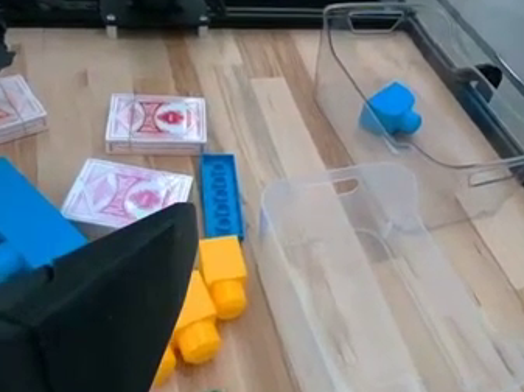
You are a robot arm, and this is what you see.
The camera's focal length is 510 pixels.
**Which direction along the image's vertical axis must the gripper shift to point at the small blue toy at x=10, y=224? Reply in plain English.**
Go down to aim at the small blue toy at x=10, y=224.

**Forward gap along the tool axis between gripper tips and the blue brick at x=220, y=178? Reply in plain English.**
Something like 330 mm.

**How much lateral travel brings the tool tip in line with the small blue toy at x=10, y=224? Reply in plain English.**
My estimate is 247 mm left.

**Estimate the left/right move needed to align the gripper with the blue brick at x=220, y=178. Reply in plain English.**
From here, 118 mm left.

**What is the remaining forward travel for the fingers to reach the small blue toy at x=10, y=224? Reply in plain English.**
Looks like 225 mm.

